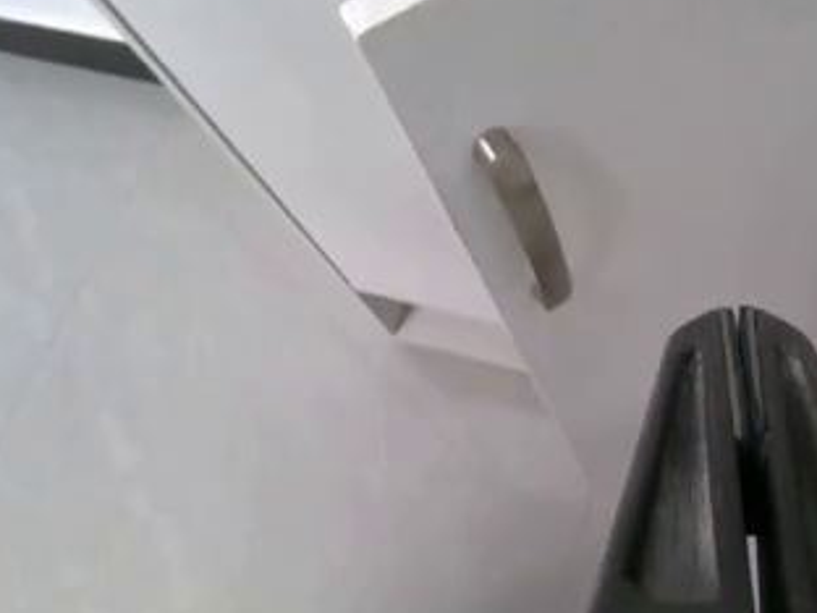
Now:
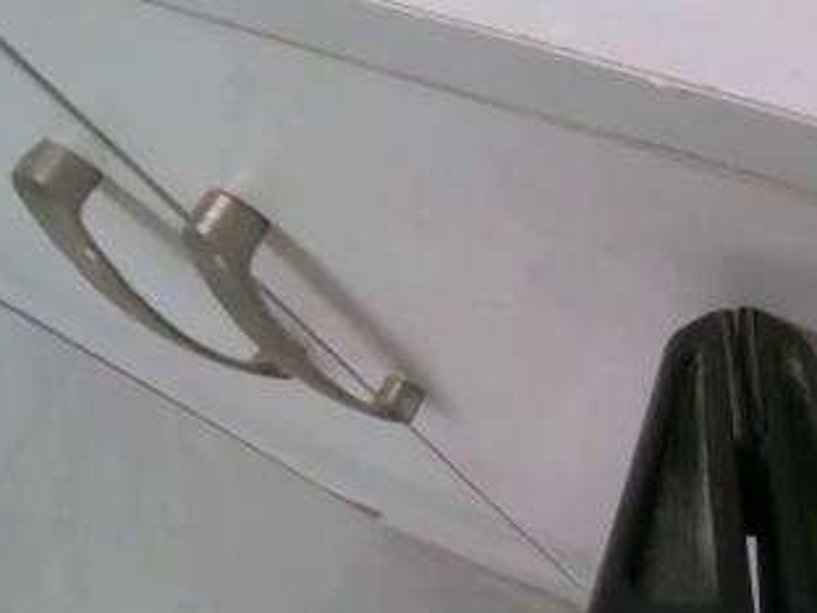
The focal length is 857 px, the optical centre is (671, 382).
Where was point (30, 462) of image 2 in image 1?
[80, 321]
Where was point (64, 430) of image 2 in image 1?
[107, 293]
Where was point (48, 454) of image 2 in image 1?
[96, 313]
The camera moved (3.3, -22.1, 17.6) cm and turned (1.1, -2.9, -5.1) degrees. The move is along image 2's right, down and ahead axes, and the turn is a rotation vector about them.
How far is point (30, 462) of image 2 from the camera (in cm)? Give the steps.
Match in image 1: (80, 321)
Lens distortion: small
Without the rotation = (80, 321) rotated by (-1.1, 2.9, 5.1) degrees = (149, 291)
Shift in y = 291 − 462 = -171 px
Pixels from centre = 291 − 382 = -91 px
Depth = (focal length × move down − pixels from centre × move ahead) ÷ shift = (857 × (-22.1) − (-91) × 17.6) ÷ (-171) = (-18939.7 − (-1601.6)) ÷ (-171) = -17338.1 ÷ (-171) = 101.4 cm
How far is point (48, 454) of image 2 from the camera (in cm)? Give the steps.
Match in image 1: (96, 313)
Lens distortion: small
Without the rotation = (96, 313) rotated by (-1.1, 2.9, 5.1) degrees = (165, 284)
Shift in y = 284 − 454 = -170 px
Pixels from centre = 284 − 382 = -98 px
Depth = (focal length × move down − pixels from centre × move ahead) ÷ shift = (857 × (-22.1) − (-98) × 17.6) ÷ (-170) = (-18939.7 − (-1724.8)) ÷ (-170) = -17214.9 ÷ (-170) = 101.3 cm
